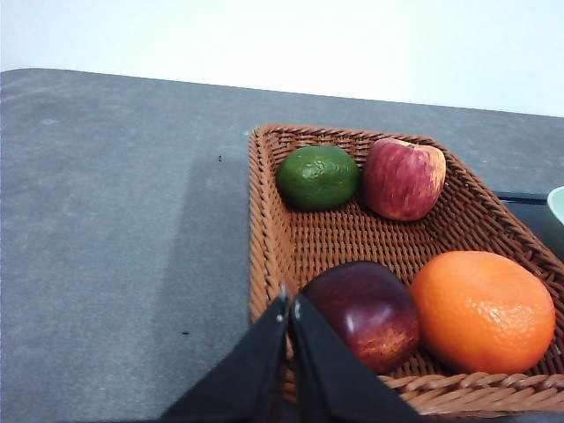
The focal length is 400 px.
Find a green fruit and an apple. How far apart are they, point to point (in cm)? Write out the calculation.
Green fruit: at (318, 176), depth: about 33.9 cm
Apple: at (404, 172), depth: about 33.4 cm
Gap across the image: about 7.1 cm
Depth gap = 33.9 - 33.4 = 0.5 cm
Straight-line distance = sqrt(gap across the image^2 + depth gap^2) = sqrt(7.1^2 + 0.5^2) = 7.1 cm
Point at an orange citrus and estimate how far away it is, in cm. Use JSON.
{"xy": [488, 317], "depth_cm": 20.7}
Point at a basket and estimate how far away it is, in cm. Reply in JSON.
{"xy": [296, 244], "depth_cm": 32.6}
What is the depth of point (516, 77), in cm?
73.9
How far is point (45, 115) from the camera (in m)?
0.51
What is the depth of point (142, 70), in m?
0.68
